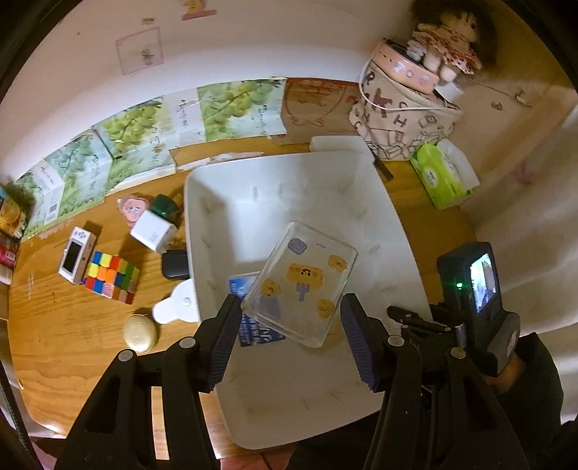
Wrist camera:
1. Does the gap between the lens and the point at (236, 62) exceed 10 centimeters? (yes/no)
Yes
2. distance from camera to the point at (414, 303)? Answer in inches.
About 9.0 inches
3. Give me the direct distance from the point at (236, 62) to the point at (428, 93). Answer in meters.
About 0.337 meters
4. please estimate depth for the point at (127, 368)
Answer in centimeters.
About 5.4 centimeters
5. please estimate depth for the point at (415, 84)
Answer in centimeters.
About 25.6 centimeters
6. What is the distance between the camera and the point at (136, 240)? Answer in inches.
About 11.2 inches
